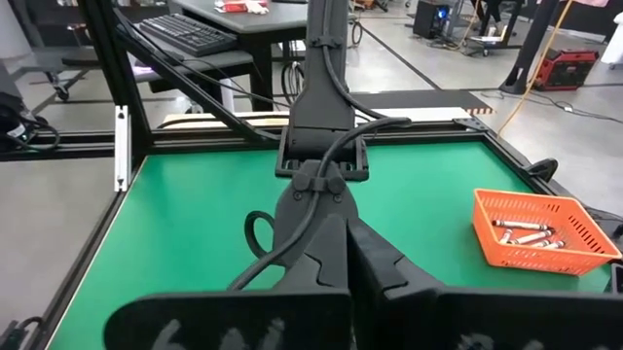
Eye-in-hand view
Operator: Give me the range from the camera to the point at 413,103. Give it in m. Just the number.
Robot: 2.811
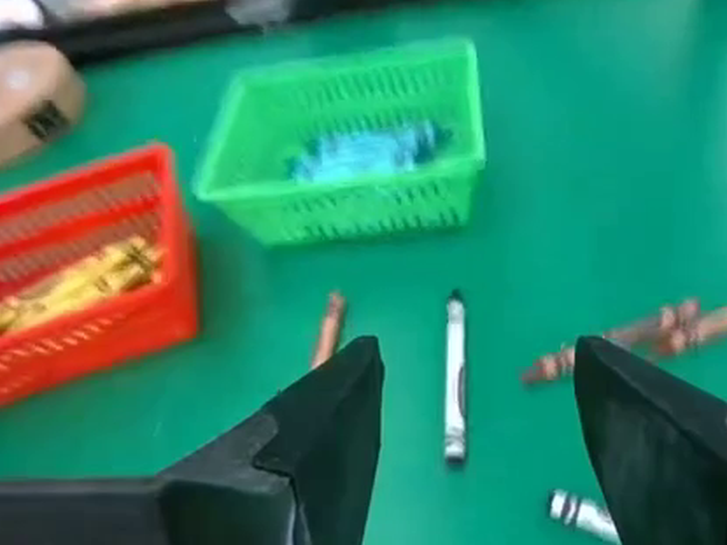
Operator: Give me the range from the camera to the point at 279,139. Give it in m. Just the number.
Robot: 0.365
